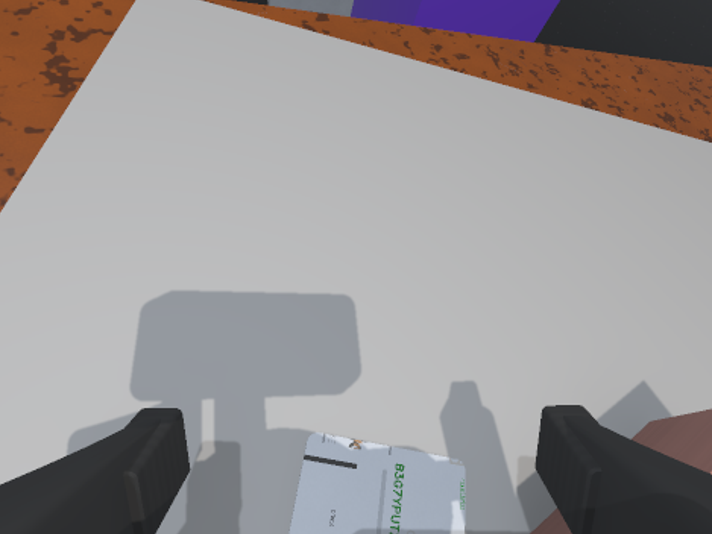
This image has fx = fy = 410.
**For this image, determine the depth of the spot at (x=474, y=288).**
about 17.5 centimeters

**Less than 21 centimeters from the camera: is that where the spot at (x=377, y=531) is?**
yes

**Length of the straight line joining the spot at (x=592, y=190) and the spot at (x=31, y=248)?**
about 25.9 centimeters

